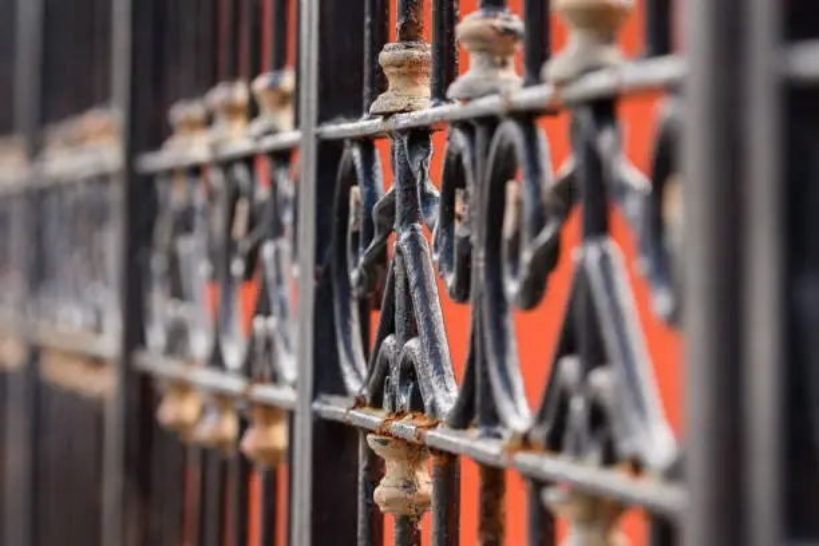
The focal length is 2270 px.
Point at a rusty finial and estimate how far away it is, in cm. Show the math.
Position in the image: (489, 54)
Endpoints: (475, 98), (499, 11)
Size in the image = sqrt((499 - 475)^2 + (98 - 11)^2) = 90 px
Real size: about 5.6 cm
Distance = focal length * real size / size in the image = 2270 * 5.6 / 90 = 141.2 cm
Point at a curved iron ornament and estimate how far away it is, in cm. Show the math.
Position in the image: (602, 328)
Endpoints: (597, 103), (608, 462)
Size in the image = sqrt((608 - 597)^2 + (462 - 103)^2) = 359 px
Real size: about 19.8 cm
Distance = focal length * real size / size in the image = 2270 * 19.8 / 359 = 125.2 cm
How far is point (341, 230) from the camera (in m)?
1.66
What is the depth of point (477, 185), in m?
1.41
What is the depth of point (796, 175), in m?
1.11
